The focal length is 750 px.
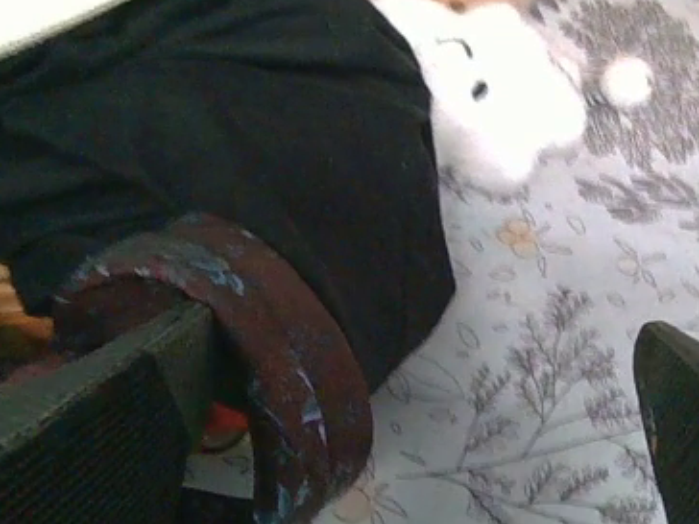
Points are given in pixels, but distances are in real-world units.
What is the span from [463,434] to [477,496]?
0.02 metres

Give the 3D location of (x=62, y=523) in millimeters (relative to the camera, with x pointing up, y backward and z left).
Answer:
(-32, -96, 35)

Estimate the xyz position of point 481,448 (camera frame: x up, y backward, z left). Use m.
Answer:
(-0.055, -0.219, -0.039)

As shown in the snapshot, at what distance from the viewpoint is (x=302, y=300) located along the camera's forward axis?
0.504ft

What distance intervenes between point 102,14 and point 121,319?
8.0cm

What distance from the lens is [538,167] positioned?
0.27m

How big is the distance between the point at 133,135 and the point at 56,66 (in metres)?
0.03

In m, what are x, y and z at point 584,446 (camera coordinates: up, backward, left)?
(-0.055, -0.218, -0.070)

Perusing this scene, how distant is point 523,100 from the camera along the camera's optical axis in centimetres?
24.7

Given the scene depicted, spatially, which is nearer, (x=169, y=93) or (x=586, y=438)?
(x=169, y=93)

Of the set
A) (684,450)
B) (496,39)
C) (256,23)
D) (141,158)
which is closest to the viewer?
(684,450)

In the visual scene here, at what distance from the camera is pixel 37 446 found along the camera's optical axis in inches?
3.50

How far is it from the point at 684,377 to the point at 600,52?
214 millimetres

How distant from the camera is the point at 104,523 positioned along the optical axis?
0.11 meters

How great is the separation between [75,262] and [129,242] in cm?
3.3

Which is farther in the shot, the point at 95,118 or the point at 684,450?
the point at 95,118

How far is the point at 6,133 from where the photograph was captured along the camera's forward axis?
0.19 m

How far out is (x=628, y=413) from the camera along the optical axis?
22.2 cm

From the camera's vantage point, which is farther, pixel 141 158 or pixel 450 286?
pixel 450 286

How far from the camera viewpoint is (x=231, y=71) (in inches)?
7.54

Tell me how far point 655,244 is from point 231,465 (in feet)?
0.51

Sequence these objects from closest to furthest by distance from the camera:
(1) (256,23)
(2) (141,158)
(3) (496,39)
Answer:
(2) (141,158) → (1) (256,23) → (3) (496,39)

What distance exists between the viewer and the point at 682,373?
4.63 inches
